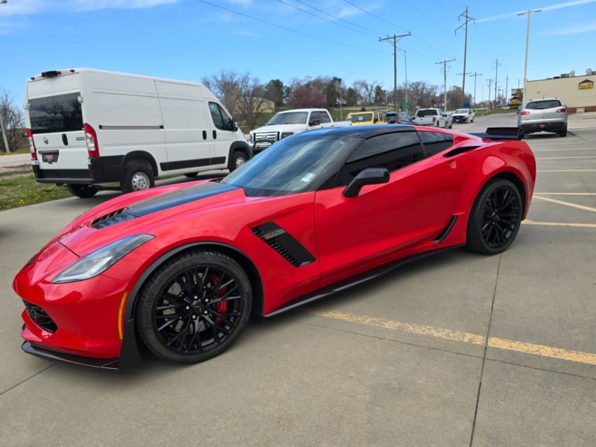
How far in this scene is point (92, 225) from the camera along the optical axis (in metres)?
2.87

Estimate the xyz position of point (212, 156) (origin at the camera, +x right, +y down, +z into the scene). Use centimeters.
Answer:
(-215, -170, 1035)

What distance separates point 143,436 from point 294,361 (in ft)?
3.07

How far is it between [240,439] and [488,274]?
2.74 metres

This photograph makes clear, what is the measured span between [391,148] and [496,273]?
59.5 inches

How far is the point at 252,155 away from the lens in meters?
14.2

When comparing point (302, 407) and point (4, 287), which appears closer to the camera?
point (302, 407)

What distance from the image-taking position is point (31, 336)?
2.47m

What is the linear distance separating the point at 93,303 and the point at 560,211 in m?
6.09

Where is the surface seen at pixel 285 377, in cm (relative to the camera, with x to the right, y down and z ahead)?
(-7, 90, 242)

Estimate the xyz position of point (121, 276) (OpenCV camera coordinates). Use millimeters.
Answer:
(-957, 289, 2234)

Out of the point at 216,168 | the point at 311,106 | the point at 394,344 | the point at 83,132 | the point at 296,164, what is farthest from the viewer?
the point at 311,106

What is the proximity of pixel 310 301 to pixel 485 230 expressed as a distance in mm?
2181

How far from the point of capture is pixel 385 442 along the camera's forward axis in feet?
6.20

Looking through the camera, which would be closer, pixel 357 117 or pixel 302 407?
pixel 302 407

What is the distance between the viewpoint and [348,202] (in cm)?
300

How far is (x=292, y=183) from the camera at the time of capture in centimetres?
305

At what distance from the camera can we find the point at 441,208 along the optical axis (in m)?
3.63

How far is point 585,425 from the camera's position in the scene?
6.26 feet

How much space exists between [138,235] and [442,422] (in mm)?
1907

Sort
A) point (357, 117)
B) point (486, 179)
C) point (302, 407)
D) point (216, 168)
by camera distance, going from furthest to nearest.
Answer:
point (357, 117), point (216, 168), point (486, 179), point (302, 407)

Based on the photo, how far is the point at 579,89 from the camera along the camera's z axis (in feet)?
225
